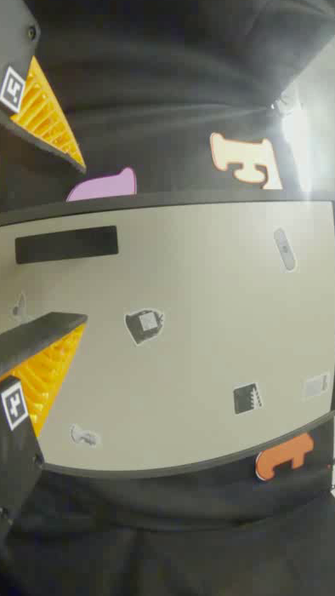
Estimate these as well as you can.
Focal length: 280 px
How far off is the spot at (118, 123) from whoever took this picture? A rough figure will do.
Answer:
87cm
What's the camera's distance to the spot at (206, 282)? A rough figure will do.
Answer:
31cm
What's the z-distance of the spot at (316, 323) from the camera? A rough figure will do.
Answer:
35cm
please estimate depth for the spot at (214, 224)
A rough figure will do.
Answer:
31cm
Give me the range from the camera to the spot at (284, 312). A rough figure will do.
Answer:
33cm
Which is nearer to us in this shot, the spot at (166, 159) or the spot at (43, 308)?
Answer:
the spot at (43, 308)
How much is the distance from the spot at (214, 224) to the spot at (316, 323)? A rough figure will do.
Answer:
22cm
